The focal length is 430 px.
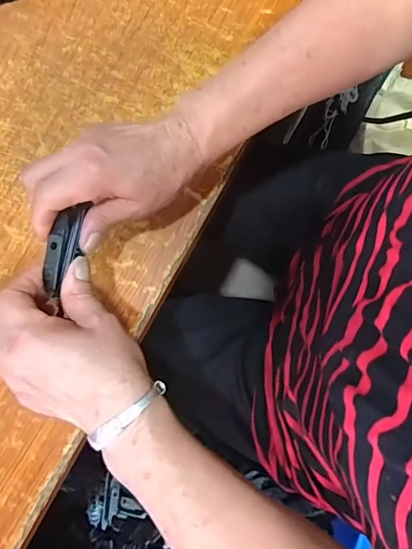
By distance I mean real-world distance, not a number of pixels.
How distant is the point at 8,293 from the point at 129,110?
0.211 metres

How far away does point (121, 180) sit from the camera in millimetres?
292

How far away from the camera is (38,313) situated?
0.286m

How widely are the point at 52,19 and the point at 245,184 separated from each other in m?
0.268

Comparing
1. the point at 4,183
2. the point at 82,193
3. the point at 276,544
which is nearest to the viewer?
the point at 276,544

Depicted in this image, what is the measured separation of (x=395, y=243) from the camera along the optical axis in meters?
0.256

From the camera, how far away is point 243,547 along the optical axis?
10.18 inches

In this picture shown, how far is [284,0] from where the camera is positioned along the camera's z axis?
0.404 meters

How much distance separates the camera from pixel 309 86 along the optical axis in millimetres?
283

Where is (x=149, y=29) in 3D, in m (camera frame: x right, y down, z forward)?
(-0.058, -0.250, 0.409)

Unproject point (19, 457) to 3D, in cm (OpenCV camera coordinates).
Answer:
(-15.2, 14.7, 38.3)

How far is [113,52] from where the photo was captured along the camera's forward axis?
408mm

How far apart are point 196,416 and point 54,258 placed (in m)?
0.232

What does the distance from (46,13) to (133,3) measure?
0.296 feet

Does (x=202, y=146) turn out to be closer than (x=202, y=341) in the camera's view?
Yes

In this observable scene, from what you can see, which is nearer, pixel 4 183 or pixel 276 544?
pixel 276 544

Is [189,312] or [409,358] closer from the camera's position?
[409,358]

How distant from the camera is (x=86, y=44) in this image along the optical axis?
0.411 meters

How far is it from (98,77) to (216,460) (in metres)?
0.353

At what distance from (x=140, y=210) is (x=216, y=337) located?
0.209 meters

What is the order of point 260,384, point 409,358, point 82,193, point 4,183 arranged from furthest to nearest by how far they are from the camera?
1. point 260,384
2. point 4,183
3. point 82,193
4. point 409,358

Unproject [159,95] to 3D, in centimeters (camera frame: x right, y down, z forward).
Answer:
(-4.6, -17.7, 40.3)

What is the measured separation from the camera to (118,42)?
0.409 metres
